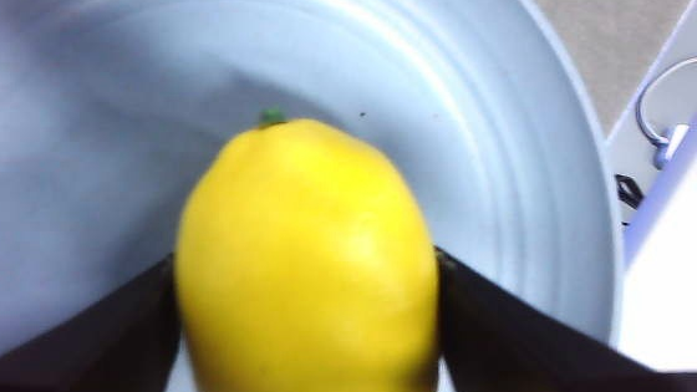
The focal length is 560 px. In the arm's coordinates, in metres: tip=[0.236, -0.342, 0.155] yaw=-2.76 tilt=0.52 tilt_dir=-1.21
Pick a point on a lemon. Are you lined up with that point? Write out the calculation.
Lemon: at (305, 283)
Going straight down, the gripper lands at: (307, 266)
Error right in the image ~ -0.001 m
Error up in the image ~ -0.002 m
Image right, in the arm's axes = (cos(yaw), sin(yaw)) = (cos(-2.76), sin(-2.76)) = (-0.928, -0.372)
Image up, in the arm's axes = (-sin(yaw), cos(yaw)) = (0.372, -0.928)
Move = error right * image right + error up * image up = -0.001 * (-0.928, -0.372) + (-0.002) * (0.372, -0.928) = (0.000, 0.002) m
Target = tip + move = (0.236, -0.342) + (0.000, 0.002) = (0.236, -0.340) m
Length of the move = sqrt(0.000**2 + 0.002**2) = 0.002 m
Lined up (within 0.02 m)? 0.002 < 0.02, so yes
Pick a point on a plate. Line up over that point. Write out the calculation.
Plate: at (76, 102)
Going straight down, the gripper lands at: (307, 266)
Error right in the image ~ -0.066 m
Error up in the image ~ 0.046 m
Image right, in the arm's axes = (cos(yaw), sin(yaw)) = (cos(-2.76), sin(-2.76)) = (-0.928, -0.372)
Image up, in the arm's axes = (-sin(yaw), cos(yaw)) = (0.372, -0.928)
Move = error right * image right + error up * image up = -0.066 * (-0.928, -0.372) + 0.046 * (0.372, -0.928) = (0.078, -0.018) m
Target = tip + move = (0.236, -0.342) + (0.078, -0.018) = (0.314, -0.360) m
Length of the move = sqrt(0.078**2 + (-0.018)**2) = 0.080 m
Lined up already (within 0.02 m)? 0.080 >= 0.02, so no
